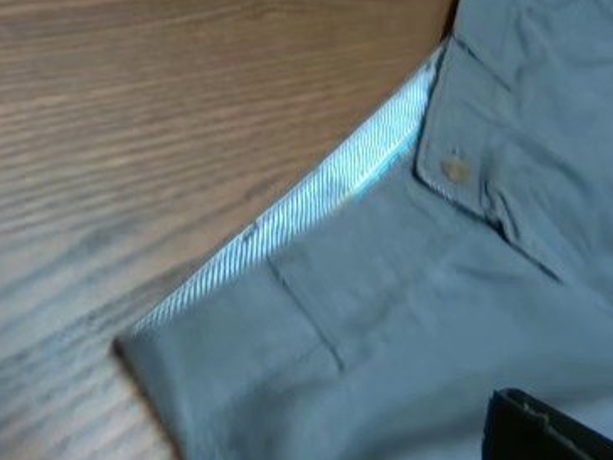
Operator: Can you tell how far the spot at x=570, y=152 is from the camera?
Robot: 0.354 meters
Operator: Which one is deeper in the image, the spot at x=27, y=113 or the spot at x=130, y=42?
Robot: the spot at x=130, y=42
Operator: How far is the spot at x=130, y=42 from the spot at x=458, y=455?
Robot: 0.219 meters
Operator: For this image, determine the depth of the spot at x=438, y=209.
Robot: 0.282 meters
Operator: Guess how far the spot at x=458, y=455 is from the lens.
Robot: 0.228 meters
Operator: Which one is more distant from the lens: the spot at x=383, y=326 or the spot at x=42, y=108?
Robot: the spot at x=383, y=326
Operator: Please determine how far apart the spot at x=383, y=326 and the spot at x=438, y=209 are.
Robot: 0.073 meters
